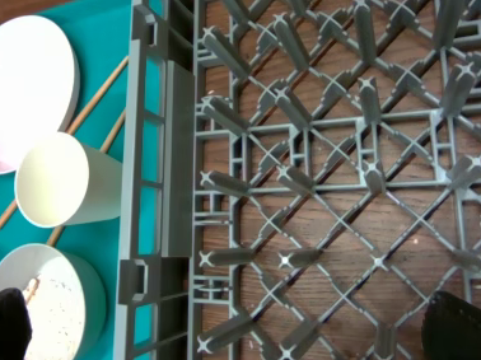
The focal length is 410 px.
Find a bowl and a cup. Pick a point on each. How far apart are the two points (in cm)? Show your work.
Bowl: at (19, 80), depth ≈ 48.6 cm
Cup: at (68, 174), depth ≈ 33.0 cm
Offset in the image plane ≈ 15.8 cm
Depth offset = 48.6 - 33.0 = 15.6 cm
Distance = sqrt(offset in the image plane^2 + depth offset^2) = sqrt(15.8^2 + 15.6^2) = 22.2 cm
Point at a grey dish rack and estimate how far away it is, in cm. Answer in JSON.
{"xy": [181, 281], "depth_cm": 35.1}
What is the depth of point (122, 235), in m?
0.281
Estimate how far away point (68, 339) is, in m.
0.382
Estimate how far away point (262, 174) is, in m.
0.344
